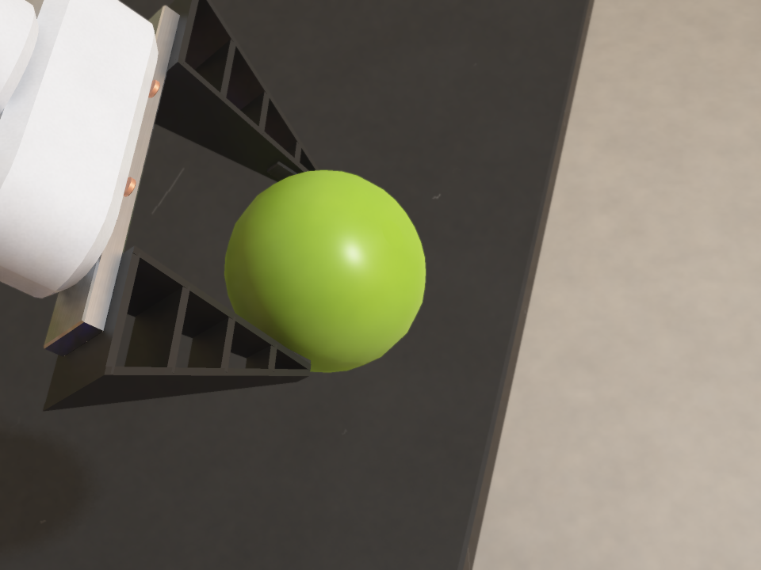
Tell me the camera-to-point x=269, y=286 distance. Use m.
0.266 m.

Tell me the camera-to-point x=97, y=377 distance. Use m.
0.214 m.

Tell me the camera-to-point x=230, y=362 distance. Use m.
0.508 m.

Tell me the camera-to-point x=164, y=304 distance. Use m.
0.245 m.

